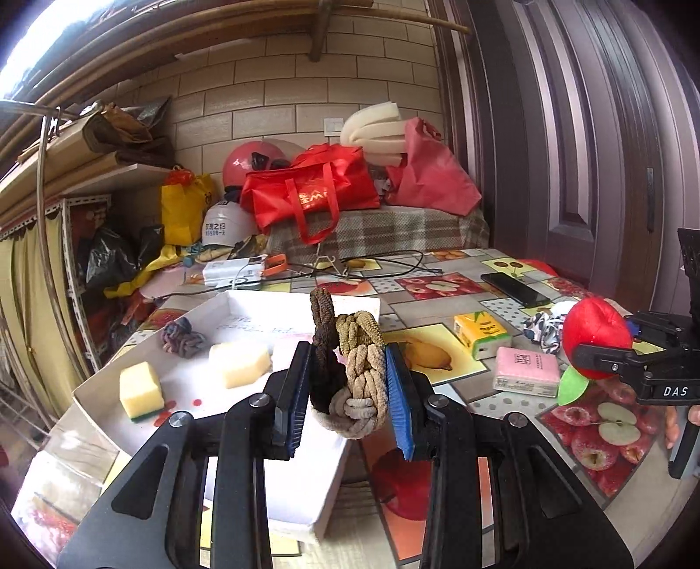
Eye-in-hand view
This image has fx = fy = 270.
| the point at <357, 265> camera depth (cm) | 66.1 |
| the point at <373, 78> observed depth (cm) | 94.7 |
| distant one of the point at <363, 352>, the point at <362, 57> | point at <362, 57> |
| the point at <497, 477> z-depth (cm) | 5.3 |
| farther one between the point at <403, 386> and the point at <215, 198> | point at <215, 198> |
| 3D distance between the point at <497, 477> and the point at <357, 265> (cm) | 61.7 |
| est. distance the point at <373, 78> to the point at <362, 57> (cm) | 12.4 |
